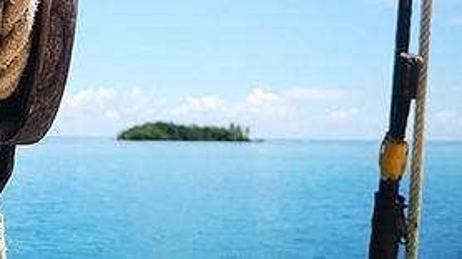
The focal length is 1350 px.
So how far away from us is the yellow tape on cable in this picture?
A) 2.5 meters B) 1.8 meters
B
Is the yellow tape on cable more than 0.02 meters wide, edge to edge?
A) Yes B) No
A
